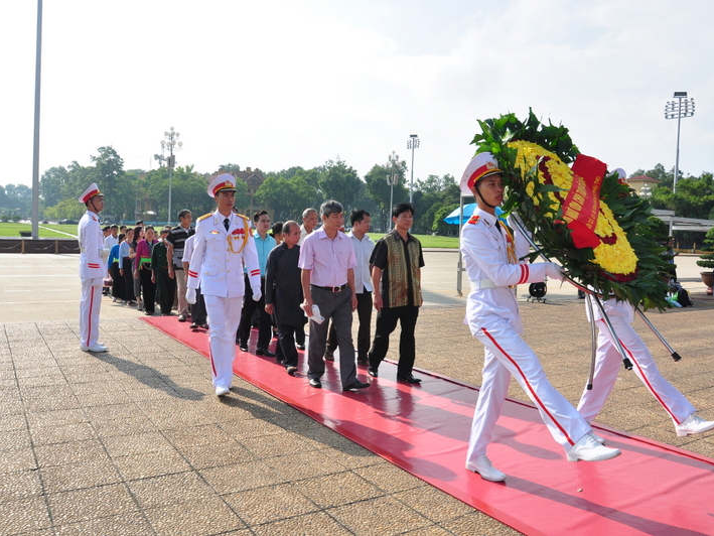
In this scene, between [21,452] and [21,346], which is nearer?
[21,452]

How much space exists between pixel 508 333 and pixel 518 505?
0.97 metres

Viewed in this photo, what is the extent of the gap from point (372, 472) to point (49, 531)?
6.06 feet

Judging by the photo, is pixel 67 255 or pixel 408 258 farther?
pixel 67 255

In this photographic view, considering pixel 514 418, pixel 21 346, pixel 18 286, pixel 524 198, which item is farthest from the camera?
pixel 18 286

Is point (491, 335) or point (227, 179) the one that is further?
point (227, 179)

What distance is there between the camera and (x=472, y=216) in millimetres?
3856

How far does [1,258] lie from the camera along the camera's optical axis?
2705 cm

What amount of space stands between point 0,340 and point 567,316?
31.5 feet

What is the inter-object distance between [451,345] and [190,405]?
426 centimetres

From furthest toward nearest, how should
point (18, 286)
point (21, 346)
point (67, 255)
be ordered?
1. point (67, 255)
2. point (18, 286)
3. point (21, 346)

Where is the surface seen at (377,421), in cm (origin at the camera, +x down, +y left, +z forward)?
(127, -17, 508)

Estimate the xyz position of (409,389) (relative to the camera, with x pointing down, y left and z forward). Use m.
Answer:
(1.22, -0.53, 6.18)

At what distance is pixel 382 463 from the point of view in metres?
4.12

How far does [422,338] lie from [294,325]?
2.79 m

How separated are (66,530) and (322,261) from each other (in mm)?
3476

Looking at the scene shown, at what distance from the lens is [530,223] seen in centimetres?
364

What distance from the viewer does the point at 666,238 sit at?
4.25m

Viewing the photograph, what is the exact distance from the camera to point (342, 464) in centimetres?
408

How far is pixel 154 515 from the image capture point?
331 centimetres

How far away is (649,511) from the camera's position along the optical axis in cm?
340

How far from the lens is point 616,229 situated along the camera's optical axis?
3.75m

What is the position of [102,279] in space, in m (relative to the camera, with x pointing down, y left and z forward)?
(0.15, 3.31, 8.07)
